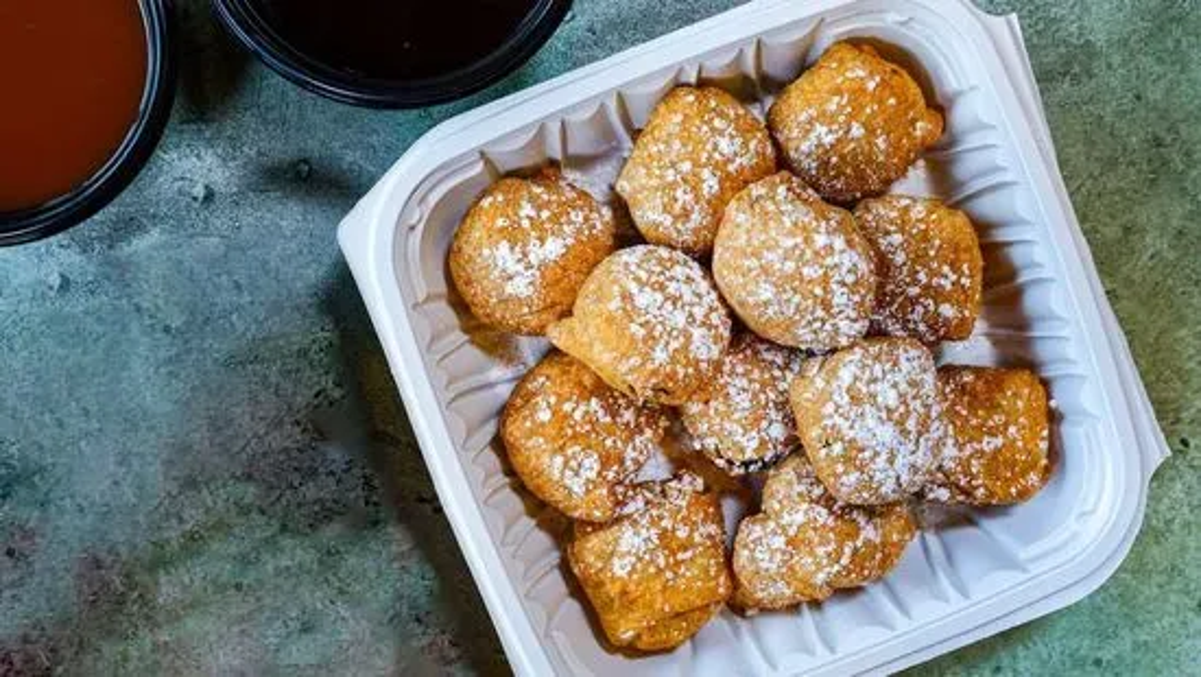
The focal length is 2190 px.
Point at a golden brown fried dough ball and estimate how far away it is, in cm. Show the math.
Position in the image: (813, 542)
Opposite edges: (734, 557), (913, 523)
Size in the image = sqrt((913 - 734)^2 + (557 - 523)^2) = 182 px
Real size: about 5.0 cm
Distance = focal length * real size / size in the image = 2190 * 5.0 / 182 = 60.2 cm
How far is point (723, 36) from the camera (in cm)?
58.7
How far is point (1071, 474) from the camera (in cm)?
61.3
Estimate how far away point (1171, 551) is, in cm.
65.8
